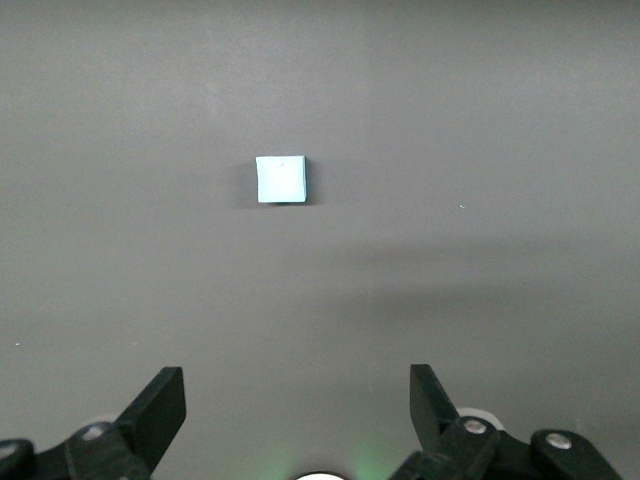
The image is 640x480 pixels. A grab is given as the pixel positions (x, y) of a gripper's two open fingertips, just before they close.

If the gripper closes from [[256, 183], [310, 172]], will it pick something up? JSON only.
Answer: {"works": true}

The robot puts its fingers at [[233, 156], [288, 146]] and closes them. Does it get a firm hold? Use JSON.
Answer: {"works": false, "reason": "slips"}

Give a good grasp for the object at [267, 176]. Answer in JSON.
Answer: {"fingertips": [[253, 178], [313, 178]]}

